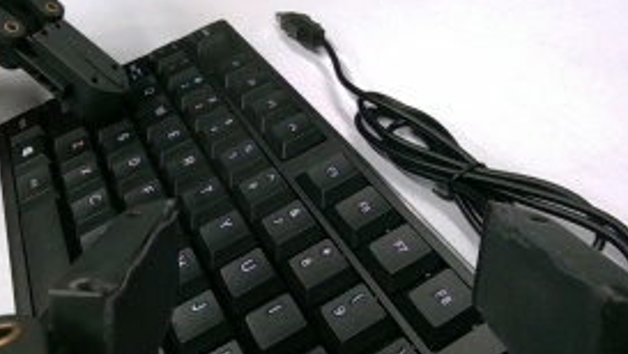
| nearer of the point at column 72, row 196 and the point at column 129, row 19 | point at column 72, row 196 |
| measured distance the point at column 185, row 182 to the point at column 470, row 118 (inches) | 4.6 |
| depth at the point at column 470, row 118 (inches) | 8.3 |
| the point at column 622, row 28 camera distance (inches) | 9.3 |
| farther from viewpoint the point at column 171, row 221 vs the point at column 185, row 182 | point at column 185, row 182 |
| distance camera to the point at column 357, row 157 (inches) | 6.9 |
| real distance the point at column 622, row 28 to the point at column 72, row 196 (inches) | 9.7 |
